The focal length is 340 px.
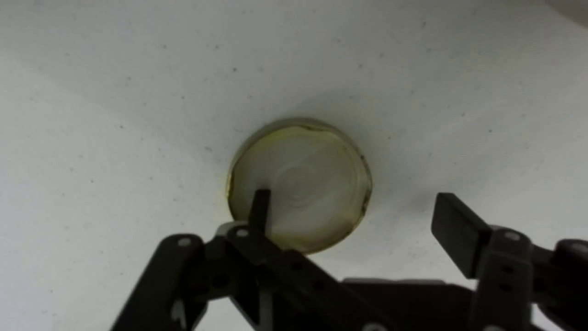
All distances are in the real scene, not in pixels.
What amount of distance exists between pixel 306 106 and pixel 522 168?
0.117 meters

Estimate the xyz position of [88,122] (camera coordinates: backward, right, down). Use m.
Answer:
(-0.139, -0.085, -0.018)

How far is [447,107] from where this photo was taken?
0.508 ft

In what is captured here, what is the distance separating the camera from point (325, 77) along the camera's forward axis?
0.471ft

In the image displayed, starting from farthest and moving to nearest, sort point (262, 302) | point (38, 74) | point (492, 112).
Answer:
point (492, 112) → point (38, 74) → point (262, 302)

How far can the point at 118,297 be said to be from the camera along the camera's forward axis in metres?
0.172

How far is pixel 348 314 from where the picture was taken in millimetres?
73

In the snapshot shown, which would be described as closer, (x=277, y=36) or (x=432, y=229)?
(x=277, y=36)

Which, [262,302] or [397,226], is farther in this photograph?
[397,226]

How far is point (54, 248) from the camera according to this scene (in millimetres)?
158

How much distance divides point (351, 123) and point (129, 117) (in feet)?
0.312

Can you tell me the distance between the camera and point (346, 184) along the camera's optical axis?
0.533 ft

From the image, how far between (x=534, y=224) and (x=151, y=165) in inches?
7.95

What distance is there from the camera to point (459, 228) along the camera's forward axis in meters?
0.140

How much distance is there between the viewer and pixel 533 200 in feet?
0.591

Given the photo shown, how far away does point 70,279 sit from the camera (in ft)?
0.542

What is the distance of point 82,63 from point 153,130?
3.6cm

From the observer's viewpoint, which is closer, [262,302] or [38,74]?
[262,302]

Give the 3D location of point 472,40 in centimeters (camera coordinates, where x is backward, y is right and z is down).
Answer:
(-14.5, 7.6, -5.4)

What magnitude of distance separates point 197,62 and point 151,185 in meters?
0.058

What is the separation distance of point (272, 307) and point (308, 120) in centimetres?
8.1

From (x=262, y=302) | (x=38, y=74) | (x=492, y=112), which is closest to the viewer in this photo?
(x=262, y=302)

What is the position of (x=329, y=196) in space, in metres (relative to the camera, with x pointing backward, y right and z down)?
(-0.164, 0.017, 0.015)
